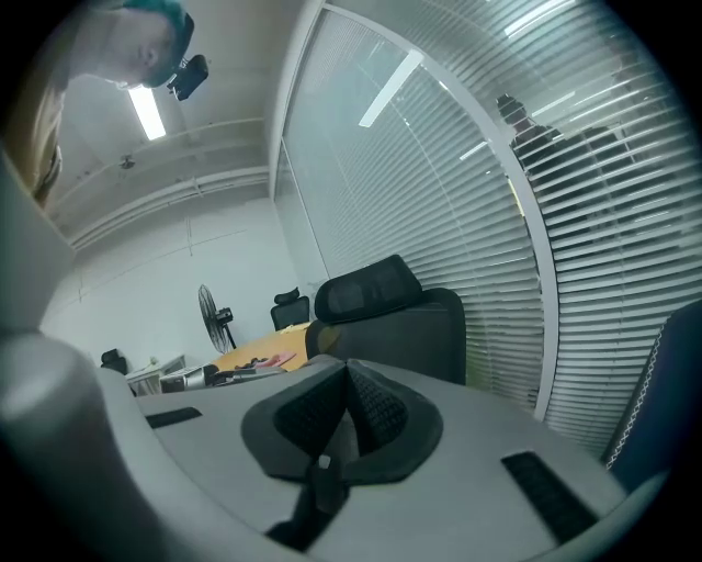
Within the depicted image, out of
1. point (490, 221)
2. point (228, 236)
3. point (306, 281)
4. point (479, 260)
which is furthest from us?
point (228, 236)

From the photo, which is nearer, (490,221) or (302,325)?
(490,221)

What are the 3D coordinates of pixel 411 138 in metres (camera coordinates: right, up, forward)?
(0.174, 0.400, 0.381)

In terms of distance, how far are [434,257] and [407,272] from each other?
0.381 ft

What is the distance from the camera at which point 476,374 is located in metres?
0.421

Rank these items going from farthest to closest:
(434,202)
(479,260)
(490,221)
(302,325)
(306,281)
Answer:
(306,281) → (302,325) → (434,202) → (479,260) → (490,221)

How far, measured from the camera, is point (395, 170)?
1.550ft

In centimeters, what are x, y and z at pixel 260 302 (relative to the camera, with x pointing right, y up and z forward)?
(-122.7, -33.6, 206.0)

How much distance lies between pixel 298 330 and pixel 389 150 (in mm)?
1165

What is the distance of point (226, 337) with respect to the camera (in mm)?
1529

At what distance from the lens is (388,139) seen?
44.2 cm

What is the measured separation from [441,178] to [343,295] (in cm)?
45.5

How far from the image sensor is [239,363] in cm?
75.4

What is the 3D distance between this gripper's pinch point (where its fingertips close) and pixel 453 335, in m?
0.379

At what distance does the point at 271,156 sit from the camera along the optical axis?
1578 mm

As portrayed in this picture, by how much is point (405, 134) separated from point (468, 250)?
1.260 feet

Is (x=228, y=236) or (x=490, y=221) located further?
(x=228, y=236)

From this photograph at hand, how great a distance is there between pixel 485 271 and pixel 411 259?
23.8 centimetres

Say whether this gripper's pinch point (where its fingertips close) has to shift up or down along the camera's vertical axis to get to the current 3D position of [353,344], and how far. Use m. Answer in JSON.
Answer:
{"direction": "down", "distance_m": 0.156}

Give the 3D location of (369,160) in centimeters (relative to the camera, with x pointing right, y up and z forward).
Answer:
(6.5, 43.7, 54.4)

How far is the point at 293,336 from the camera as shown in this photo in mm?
1016

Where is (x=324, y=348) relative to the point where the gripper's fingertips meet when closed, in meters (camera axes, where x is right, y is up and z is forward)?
(-0.089, -0.195, 0.442)

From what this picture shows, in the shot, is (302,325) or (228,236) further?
(228,236)

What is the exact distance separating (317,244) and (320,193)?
1.222ft

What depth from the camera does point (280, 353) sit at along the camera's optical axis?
0.700 meters

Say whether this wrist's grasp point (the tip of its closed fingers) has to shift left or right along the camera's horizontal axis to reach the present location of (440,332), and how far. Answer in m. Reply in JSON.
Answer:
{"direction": "right", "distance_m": 0.236}

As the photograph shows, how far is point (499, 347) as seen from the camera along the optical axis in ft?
1.138
